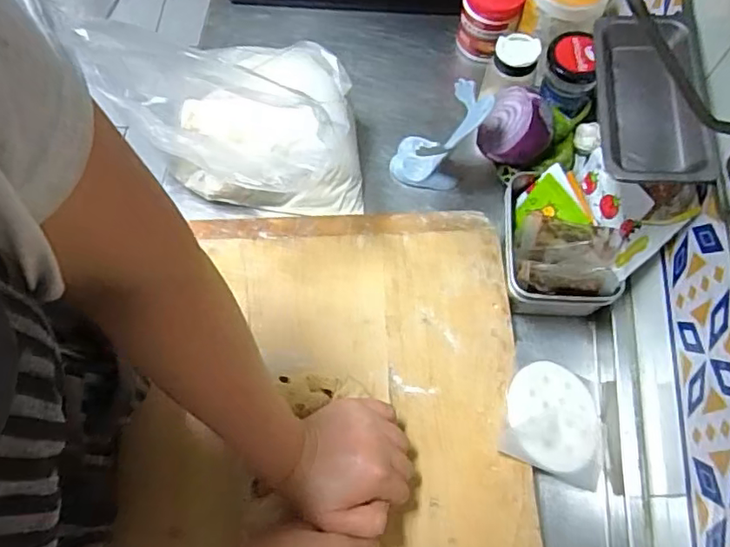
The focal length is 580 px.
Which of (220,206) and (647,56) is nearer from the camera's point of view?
(647,56)

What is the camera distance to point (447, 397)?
537mm

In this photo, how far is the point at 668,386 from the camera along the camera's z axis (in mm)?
501

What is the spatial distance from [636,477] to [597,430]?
0.051 metres

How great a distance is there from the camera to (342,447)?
1.466 ft

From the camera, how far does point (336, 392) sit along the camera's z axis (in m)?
0.515

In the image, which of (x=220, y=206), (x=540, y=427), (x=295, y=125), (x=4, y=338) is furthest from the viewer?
(x=220, y=206)

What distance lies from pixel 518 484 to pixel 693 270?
22.8 cm

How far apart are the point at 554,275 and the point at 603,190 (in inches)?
4.36

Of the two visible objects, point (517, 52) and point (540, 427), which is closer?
point (540, 427)

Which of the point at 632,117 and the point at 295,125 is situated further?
the point at 295,125

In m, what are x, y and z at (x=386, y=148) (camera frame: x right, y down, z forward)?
(0.025, -0.149, 0.688)

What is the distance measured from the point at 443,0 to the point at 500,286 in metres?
0.445

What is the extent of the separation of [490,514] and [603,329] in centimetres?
22.2

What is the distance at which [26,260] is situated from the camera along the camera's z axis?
0.229 m

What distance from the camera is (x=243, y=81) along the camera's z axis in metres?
0.475

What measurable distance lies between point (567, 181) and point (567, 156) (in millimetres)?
61

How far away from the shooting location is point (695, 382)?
433mm

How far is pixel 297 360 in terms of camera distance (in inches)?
21.72

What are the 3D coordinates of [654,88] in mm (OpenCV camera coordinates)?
(234, -150, 469)

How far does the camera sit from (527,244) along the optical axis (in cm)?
56.1

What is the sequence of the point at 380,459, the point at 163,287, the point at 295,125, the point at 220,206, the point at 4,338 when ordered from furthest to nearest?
1. the point at 220,206
2. the point at 295,125
3. the point at 380,459
4. the point at 163,287
5. the point at 4,338

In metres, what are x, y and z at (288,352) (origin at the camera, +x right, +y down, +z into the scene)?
(-0.073, 0.075, 0.555)
